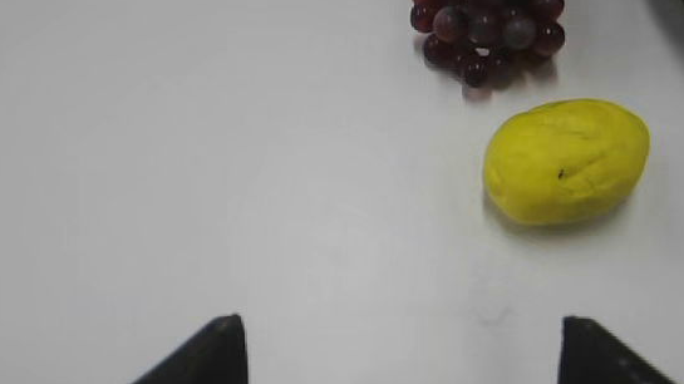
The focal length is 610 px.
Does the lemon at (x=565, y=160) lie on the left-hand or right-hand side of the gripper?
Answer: right
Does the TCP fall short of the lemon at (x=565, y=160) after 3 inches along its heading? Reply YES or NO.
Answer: YES
